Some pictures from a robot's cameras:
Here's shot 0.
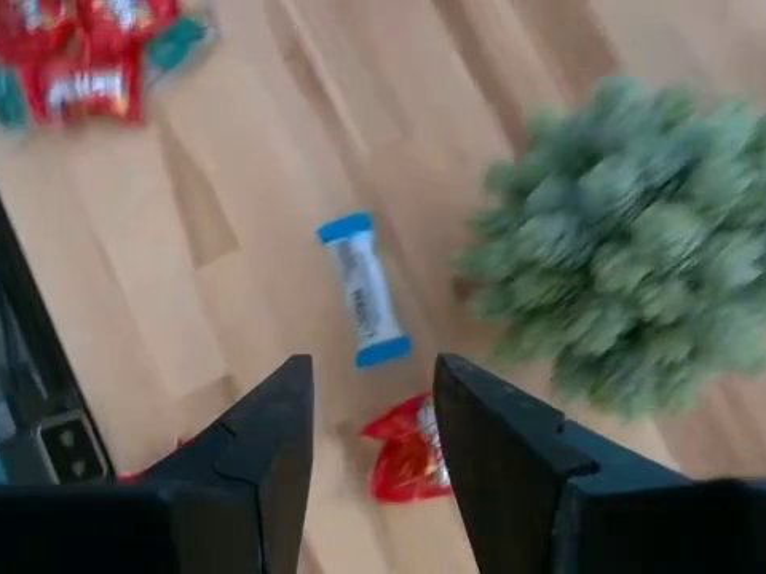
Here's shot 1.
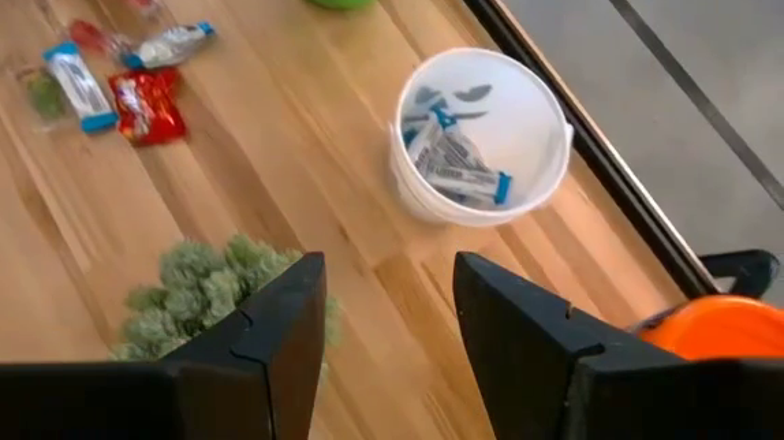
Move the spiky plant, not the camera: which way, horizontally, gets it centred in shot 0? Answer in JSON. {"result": "left"}
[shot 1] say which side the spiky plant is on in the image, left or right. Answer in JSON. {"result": "left"}
